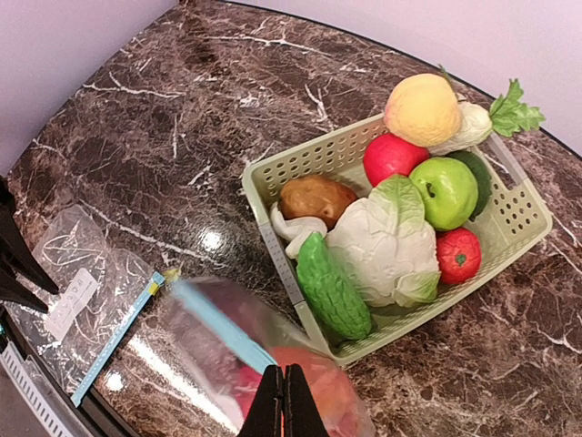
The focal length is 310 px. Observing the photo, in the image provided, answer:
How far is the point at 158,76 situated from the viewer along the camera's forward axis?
0.511 metres

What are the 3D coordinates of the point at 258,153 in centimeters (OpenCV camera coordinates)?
(-3.2, -8.9, 41.8)

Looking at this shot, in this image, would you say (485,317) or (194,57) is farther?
(194,57)

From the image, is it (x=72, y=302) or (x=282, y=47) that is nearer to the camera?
(x=72, y=302)

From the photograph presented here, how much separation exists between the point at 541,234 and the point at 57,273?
61.7 centimetres

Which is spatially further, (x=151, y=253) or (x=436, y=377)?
(x=151, y=253)

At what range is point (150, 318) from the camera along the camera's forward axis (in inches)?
13.59

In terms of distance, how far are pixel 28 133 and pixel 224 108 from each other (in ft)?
1.488

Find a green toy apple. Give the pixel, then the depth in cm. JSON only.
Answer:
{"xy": [446, 191], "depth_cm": 26.6}

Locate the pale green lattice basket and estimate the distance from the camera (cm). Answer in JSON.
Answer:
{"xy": [273, 182], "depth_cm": 34.7}

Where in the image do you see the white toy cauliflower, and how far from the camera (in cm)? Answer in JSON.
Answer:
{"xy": [386, 241], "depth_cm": 26.4}

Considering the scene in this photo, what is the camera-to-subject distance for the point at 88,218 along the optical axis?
408mm

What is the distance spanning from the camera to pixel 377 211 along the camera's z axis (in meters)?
0.264

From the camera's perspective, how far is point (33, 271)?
184mm

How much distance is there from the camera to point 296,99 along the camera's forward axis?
45.0 cm

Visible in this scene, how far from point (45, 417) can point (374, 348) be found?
454 millimetres

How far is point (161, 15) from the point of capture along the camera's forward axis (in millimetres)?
624

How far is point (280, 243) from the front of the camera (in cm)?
28.4

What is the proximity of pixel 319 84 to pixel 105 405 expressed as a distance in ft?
1.813

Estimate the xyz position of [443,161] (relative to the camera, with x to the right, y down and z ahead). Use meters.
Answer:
(0.159, -0.057, 0.276)
